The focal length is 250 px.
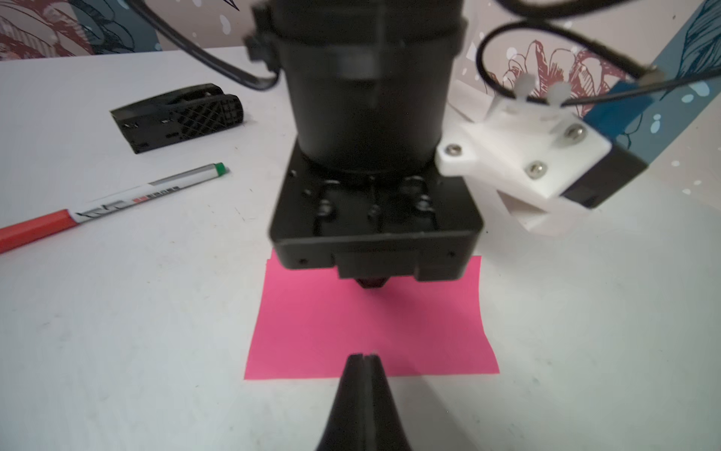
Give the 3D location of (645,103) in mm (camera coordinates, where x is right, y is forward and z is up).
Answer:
(108, 96, 42)

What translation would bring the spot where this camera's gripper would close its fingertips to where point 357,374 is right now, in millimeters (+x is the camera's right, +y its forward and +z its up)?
(-2, -14, 5)

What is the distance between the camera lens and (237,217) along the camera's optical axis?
0.20m

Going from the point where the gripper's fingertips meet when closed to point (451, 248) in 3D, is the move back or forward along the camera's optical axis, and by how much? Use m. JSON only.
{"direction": "back", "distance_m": 0.019}

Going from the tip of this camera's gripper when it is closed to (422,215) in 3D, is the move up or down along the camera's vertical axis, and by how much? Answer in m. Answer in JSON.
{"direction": "up", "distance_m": 0.053}

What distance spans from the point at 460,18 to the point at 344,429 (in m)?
0.10

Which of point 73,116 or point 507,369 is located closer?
point 507,369

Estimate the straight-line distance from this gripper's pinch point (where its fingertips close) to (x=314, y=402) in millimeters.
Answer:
56

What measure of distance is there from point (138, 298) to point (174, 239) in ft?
0.14

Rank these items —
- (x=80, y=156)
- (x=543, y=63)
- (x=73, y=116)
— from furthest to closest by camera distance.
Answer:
(x=543, y=63), (x=73, y=116), (x=80, y=156)

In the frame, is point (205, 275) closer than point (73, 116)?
Yes

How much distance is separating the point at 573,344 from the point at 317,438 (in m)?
0.18

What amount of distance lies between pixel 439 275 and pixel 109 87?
0.41 meters

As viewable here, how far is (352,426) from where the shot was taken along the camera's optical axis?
63 mm

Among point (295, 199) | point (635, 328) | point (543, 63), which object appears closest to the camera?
point (295, 199)

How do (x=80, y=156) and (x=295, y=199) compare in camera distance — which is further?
(x=80, y=156)

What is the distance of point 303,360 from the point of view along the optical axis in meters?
0.14

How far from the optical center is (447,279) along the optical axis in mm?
85

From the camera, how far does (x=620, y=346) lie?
179 millimetres

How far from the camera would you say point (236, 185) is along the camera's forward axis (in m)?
0.22

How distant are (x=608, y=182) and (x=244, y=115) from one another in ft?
1.06

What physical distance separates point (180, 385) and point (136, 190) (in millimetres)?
139

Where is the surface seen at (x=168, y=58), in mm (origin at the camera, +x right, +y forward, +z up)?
(-282, 367, 223)

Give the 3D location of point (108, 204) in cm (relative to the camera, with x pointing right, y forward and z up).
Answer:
(-17.8, 17.7, 1.2)

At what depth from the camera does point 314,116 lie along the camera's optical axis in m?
0.08

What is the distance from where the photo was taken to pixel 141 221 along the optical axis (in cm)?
18.2

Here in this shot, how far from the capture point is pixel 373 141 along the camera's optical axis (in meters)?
0.08
